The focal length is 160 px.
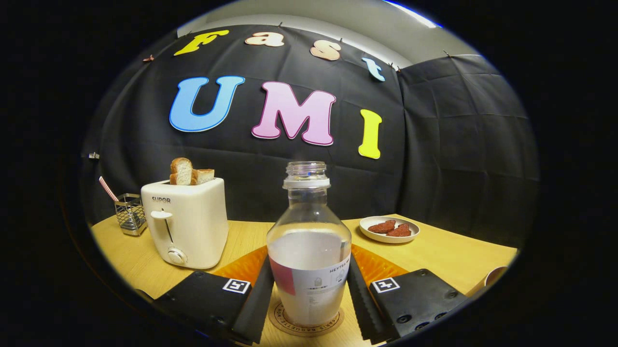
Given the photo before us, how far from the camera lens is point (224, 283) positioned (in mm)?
61

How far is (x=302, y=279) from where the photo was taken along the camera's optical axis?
0.085 meters

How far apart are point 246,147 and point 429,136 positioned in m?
1.059

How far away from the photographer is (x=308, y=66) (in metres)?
0.573

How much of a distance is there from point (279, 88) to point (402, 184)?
96.2 cm

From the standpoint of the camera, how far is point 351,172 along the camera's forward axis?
2.339 ft

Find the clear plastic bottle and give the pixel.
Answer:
(309,250)

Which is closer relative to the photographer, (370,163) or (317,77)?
(317,77)

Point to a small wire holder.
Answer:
(129, 213)

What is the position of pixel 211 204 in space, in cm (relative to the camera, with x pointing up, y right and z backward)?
(-4.7, -16.7, -21.8)

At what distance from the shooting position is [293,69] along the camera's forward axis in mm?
544

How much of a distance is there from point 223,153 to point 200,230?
38.0cm

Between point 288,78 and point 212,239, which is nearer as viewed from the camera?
point 212,239

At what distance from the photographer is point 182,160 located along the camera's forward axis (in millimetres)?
227

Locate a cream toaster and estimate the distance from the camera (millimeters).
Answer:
[186, 221], 150 millimeters

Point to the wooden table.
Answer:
(449, 253)

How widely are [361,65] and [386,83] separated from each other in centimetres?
24.2

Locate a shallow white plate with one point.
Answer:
(389,229)

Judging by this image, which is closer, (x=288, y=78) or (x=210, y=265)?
(x=210, y=265)

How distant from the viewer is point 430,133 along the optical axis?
2.609 ft

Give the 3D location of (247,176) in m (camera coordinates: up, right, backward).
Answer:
(0.014, -0.226, -0.510)

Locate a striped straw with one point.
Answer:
[107, 189]

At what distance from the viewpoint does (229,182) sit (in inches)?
18.98
